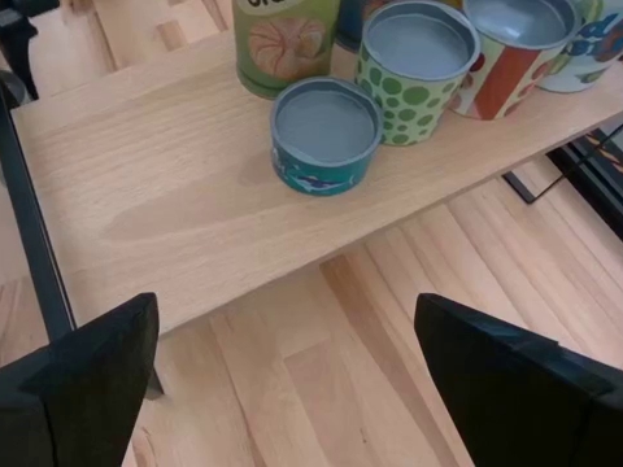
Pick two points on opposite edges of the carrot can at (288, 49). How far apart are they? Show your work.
True size ~ 6.0 cm
Opposite edges: (236, 49), (331, 49)
Size in pixels = 331 - 236 = 95 px
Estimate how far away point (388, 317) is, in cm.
36.8
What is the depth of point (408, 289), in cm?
37.8
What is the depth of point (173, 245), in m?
0.246
